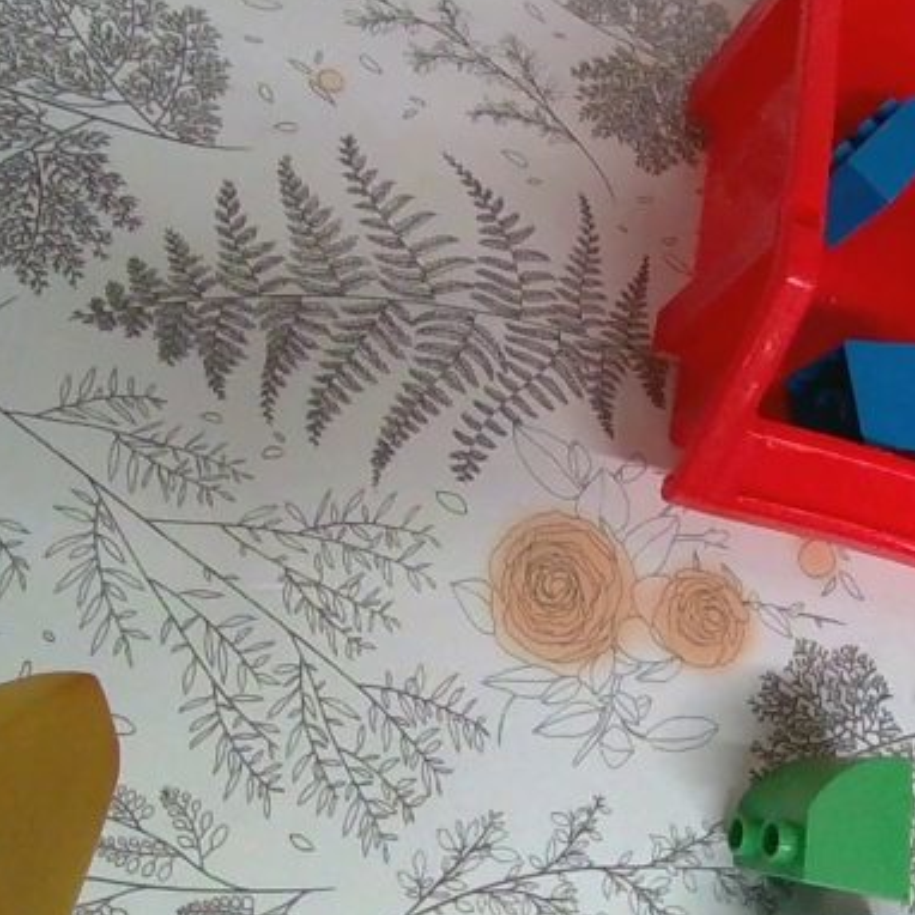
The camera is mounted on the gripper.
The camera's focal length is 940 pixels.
<question>What camera-frame translation would place the green slope-topped block near (820, 822) exactly where the blue lego near (889, 394) is (left/right, up/down, forward/back)? Answer in m. Roughly is fine.</question>
<answer>Right 0.03 metres, then up 0.10 metres, then forward 0.05 metres.</answer>
<question>In this gripper camera view, is the green slope-topped block near (820, 822) narrow enough to fit between fingers that open to 0.01 metres?</question>
<answer>No.</answer>
